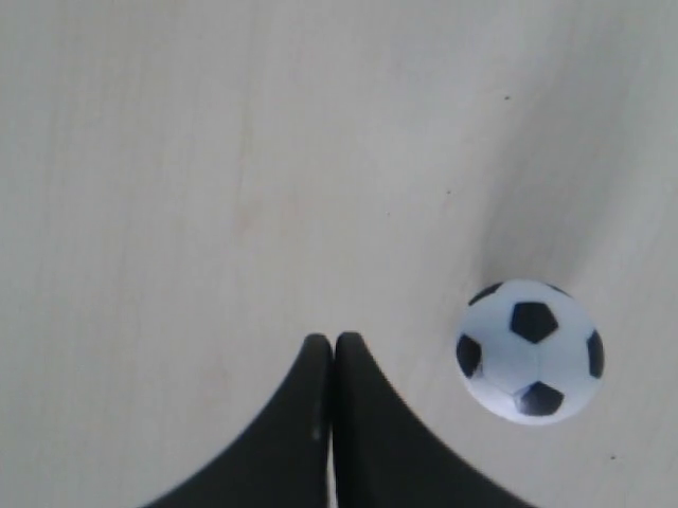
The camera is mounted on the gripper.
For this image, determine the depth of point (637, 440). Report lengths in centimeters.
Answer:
Somewhere near 15.9 centimeters.
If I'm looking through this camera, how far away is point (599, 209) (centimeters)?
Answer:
Close to 14.5 centimeters.
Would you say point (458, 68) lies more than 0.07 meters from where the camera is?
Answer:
yes
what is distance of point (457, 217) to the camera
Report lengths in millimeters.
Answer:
148 millimeters.
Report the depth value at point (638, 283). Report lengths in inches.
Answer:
5.8 inches from the camera.
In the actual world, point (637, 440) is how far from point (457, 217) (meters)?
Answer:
~0.088 meters
